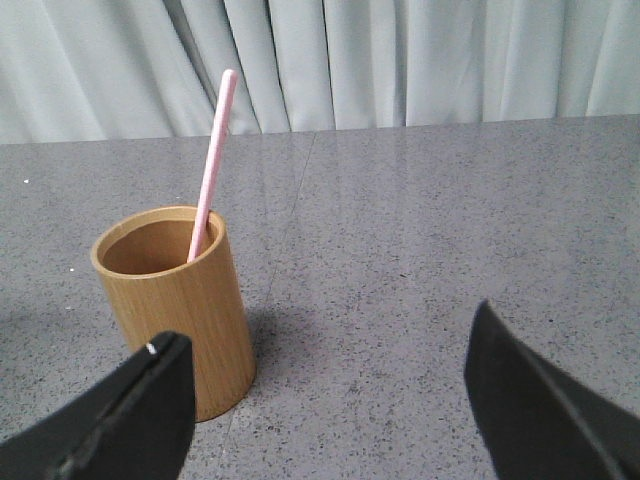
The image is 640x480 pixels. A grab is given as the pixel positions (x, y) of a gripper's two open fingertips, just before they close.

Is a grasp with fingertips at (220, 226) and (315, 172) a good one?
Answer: No

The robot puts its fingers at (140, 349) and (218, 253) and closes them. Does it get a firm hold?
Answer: No

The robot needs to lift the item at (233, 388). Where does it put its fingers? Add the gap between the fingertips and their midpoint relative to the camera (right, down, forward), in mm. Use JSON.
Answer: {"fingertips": [[109, 328], [248, 267]], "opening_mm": 90, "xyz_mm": [-83, 42, 307]}

